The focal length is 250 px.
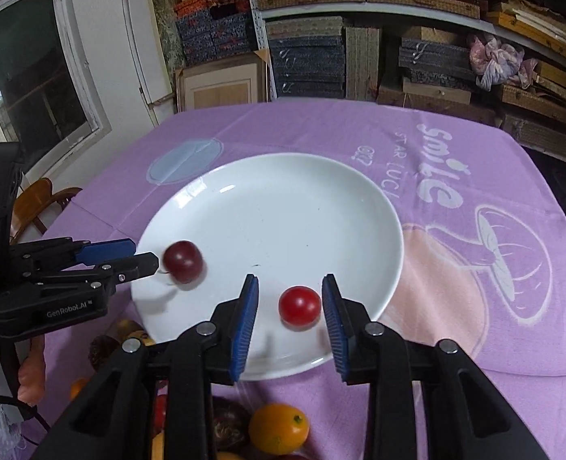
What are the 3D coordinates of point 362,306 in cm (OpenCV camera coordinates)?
(3.1, 3.0, 9.2)

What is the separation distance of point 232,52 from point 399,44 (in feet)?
3.03

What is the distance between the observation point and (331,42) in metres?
0.93

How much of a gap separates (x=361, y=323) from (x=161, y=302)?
0.620 ft

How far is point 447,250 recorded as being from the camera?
0.21 meters

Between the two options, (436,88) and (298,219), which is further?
(436,88)

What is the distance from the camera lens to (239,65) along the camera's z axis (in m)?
1.10

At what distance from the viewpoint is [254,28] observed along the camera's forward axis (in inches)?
40.12

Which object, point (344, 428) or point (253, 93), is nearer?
point (344, 428)

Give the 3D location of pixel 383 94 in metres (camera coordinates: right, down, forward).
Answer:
(0.484, -0.653, 1.006)

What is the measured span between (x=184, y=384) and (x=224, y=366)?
0.050ft

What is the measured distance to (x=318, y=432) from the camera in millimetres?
130

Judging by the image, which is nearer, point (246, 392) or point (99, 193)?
point (246, 392)

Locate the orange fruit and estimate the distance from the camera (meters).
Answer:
[278, 428], 0.112 meters

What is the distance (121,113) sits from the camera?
1090 millimetres

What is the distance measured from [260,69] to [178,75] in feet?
1.93

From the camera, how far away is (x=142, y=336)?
0.16 metres

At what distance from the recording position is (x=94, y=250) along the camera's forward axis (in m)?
0.17
